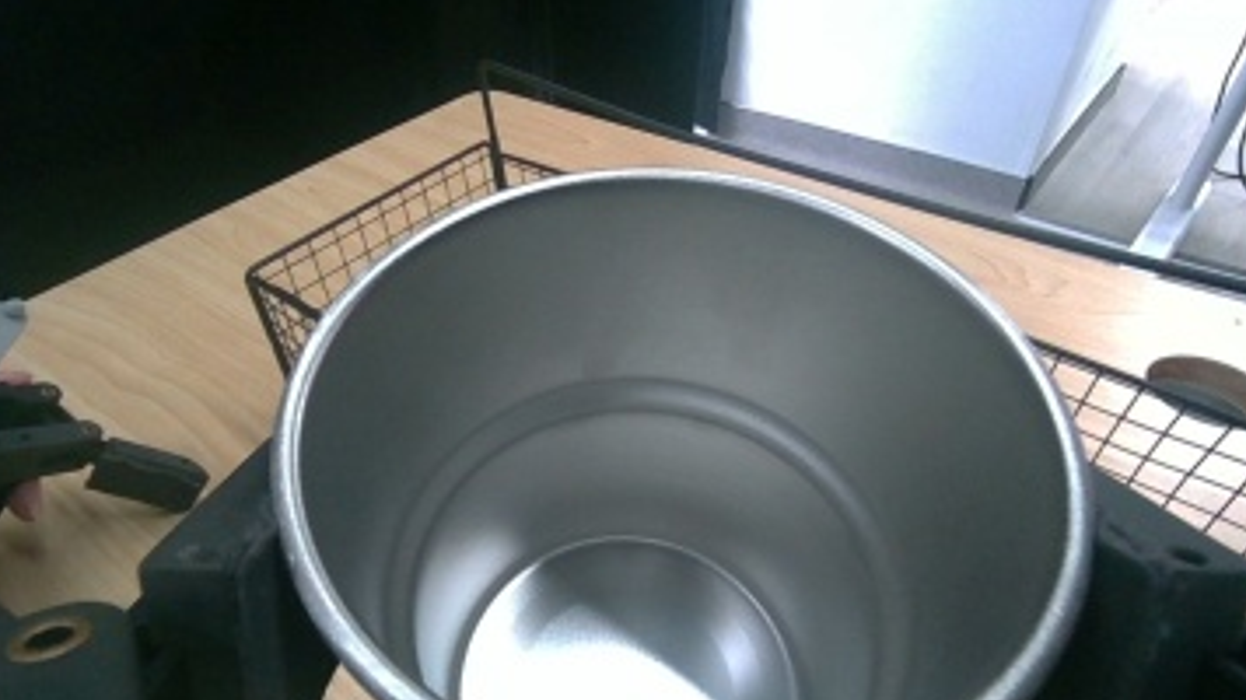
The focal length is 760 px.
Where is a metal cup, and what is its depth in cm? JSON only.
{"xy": [684, 491], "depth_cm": 12.8}
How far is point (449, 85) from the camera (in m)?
1.361
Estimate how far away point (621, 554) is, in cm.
13.3
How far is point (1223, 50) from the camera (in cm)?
224.4
